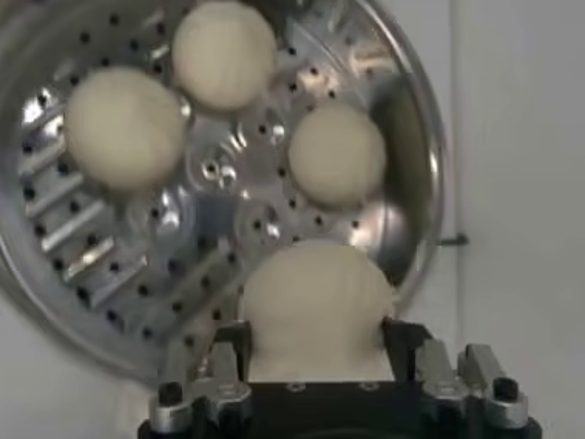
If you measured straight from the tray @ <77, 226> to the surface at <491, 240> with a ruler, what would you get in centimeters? 41.4
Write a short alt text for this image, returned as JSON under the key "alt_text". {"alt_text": "Wrist-camera view of a robot gripper holding a pale, rounded item over a shiny perforated metal pan with similar round items in it"}
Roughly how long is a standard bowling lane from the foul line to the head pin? It is about 18.3 metres, or 60 feet, long.
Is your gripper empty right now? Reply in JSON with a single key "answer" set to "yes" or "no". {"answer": "no"}
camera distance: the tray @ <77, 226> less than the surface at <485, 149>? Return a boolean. True
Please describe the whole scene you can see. A round, shiny metal pan with many small holes and raised ridges sits on a pale surface. Several smooth, off-white round items that look like buns or dough balls rest in it. At the bottom of the view, the black and metallic gripper holds another pale, rounded item between its fingers.
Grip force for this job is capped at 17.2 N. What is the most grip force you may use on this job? 17.2 N
